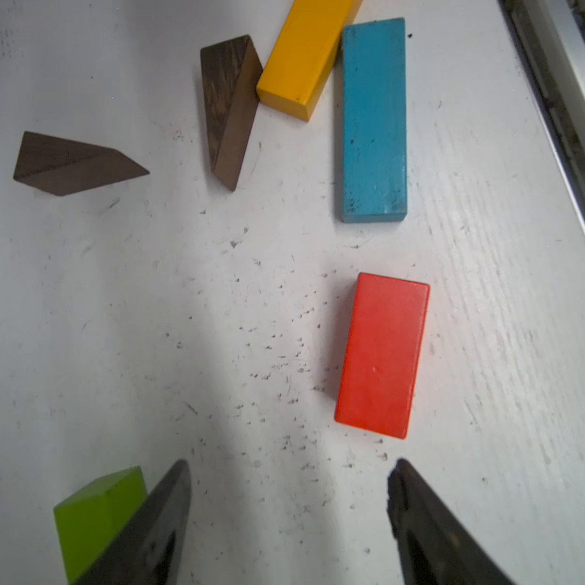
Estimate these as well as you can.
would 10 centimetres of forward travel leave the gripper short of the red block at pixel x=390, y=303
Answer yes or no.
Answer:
no
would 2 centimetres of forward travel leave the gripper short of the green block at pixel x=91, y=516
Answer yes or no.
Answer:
yes
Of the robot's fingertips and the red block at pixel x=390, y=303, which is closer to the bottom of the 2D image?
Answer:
The robot's fingertips are nearer the bottom of the 2D image than the red block at pixel x=390, y=303.
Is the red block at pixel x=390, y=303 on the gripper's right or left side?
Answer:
In the photo, the red block at pixel x=390, y=303 is found to the right of the gripper.
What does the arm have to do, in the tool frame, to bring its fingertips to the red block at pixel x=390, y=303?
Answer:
Using the gripper's own axes, the move from the fingertips to the red block at pixel x=390, y=303 is 41 millimetres to the right, 21 millimetres up and 55 millimetres forward.
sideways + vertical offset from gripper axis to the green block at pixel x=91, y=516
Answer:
The alignment correction needed for the green block at pixel x=91, y=516 in the gripper frame is 94 millimetres to the left and 74 millimetres down.
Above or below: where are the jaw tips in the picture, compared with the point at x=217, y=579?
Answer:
In the picture, the jaw tips are above the point at x=217, y=579.
